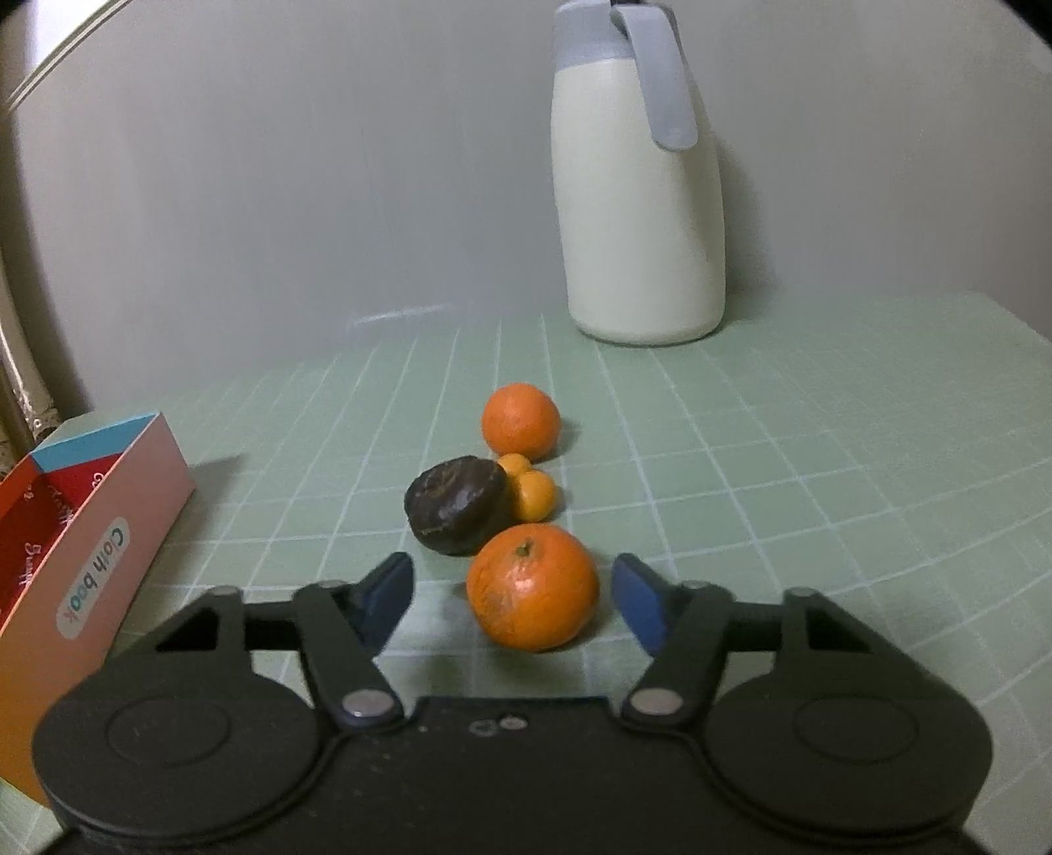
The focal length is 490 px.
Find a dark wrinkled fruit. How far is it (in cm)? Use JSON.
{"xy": [457, 504], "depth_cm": 18.8}
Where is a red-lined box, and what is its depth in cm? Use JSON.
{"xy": [99, 527], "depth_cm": 17.8}
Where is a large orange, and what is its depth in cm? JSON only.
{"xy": [533, 586], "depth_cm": 14.0}
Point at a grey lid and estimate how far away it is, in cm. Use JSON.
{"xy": [586, 39], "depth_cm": 24.3}
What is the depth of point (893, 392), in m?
0.250
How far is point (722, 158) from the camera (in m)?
0.379
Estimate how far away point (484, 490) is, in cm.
18.9
